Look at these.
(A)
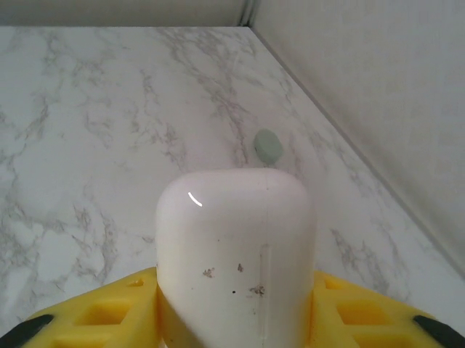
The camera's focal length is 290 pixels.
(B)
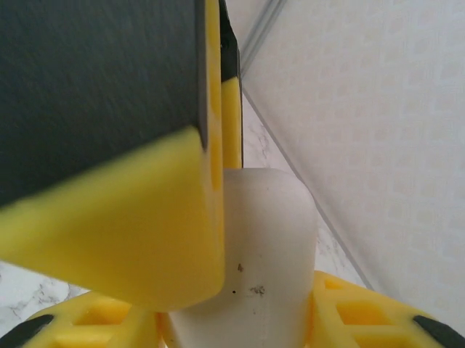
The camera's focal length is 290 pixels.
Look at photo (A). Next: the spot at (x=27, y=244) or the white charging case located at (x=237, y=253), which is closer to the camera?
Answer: white charging case located at (x=237, y=253)
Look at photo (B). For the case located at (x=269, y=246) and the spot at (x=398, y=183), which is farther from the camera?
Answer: spot at (x=398, y=183)
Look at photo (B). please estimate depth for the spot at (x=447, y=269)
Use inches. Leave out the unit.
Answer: 18
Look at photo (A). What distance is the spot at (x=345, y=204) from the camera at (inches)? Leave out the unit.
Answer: 19
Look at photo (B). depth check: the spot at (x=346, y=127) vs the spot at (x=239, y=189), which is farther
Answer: spot at (x=346, y=127)
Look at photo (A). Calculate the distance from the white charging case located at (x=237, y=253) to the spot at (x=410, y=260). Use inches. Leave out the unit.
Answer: 19
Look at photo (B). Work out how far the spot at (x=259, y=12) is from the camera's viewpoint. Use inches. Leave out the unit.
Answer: 29
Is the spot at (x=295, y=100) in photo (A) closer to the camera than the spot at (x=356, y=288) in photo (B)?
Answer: No
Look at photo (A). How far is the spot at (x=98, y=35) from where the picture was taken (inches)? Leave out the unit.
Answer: 22
